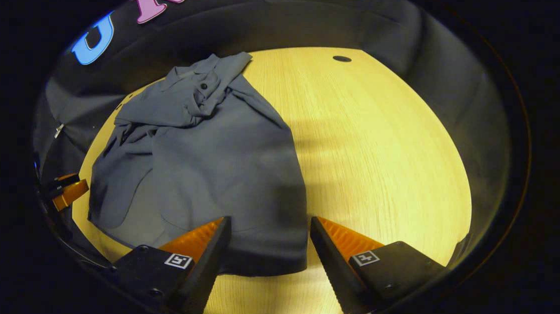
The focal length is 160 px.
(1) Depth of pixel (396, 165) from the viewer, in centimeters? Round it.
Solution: 17 cm.
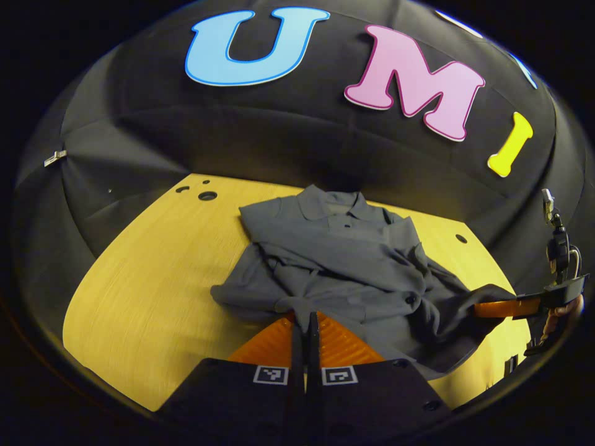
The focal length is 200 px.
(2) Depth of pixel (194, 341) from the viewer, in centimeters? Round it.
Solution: 20 cm.
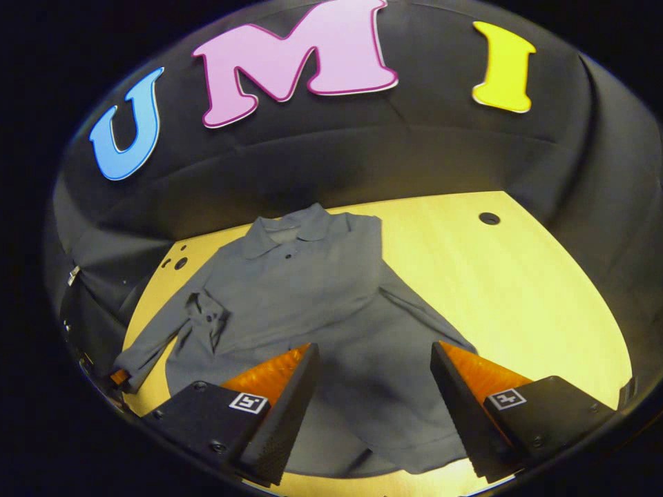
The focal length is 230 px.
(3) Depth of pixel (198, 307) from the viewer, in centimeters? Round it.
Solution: 37 cm.
